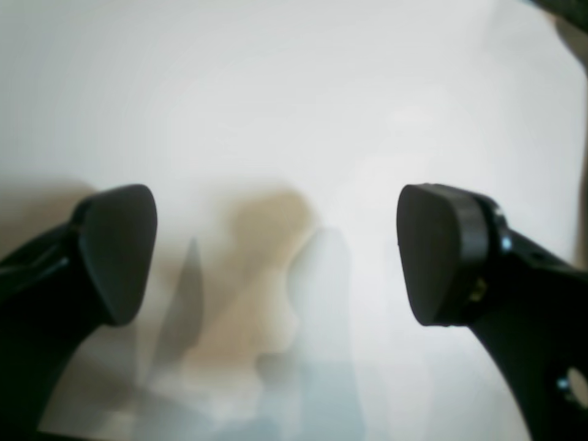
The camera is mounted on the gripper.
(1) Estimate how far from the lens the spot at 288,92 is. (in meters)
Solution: 0.173 meters
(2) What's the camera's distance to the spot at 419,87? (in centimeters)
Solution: 18.1 centimeters
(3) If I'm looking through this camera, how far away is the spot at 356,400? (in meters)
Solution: 0.160 meters
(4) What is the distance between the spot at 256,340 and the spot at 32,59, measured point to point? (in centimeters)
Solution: 17.4 centimeters
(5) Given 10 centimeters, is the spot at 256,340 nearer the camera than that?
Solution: No
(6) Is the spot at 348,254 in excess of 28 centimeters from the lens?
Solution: No
